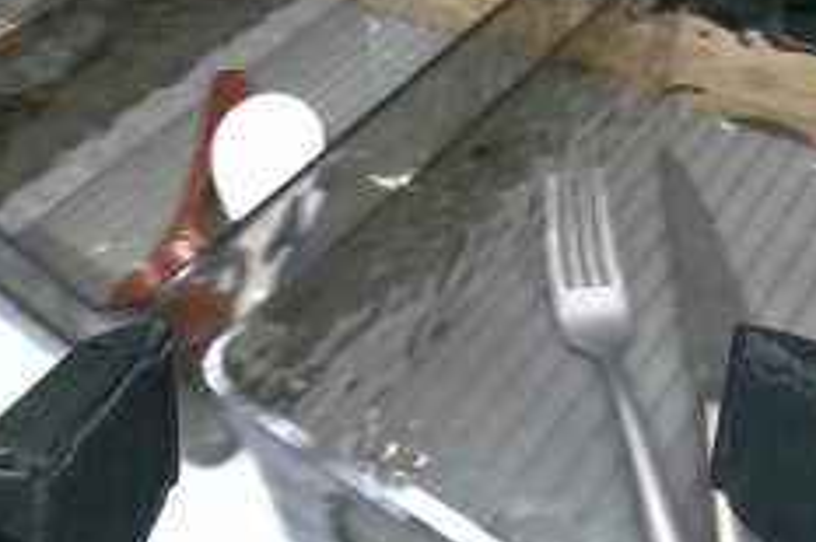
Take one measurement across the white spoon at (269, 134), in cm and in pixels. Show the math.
Real size ≈ 4.9 cm
Endpoints: (215, 180), (307, 104)
Apparent size = sqrt((307 - 215)^2 + (180 - 104)^2) = 119 px
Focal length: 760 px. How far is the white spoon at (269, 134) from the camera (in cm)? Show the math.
Distance = focal length * real size / apparent size = 760 * 4.9 / 119 = 31.3 cm
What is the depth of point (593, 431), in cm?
22.4
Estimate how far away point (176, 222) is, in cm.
28.7
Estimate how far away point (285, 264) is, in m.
0.21
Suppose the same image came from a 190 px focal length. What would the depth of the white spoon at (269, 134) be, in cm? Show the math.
Distance = focal length * real size / apparent size = 190 * 4.9 / 119 = 7.8 cm
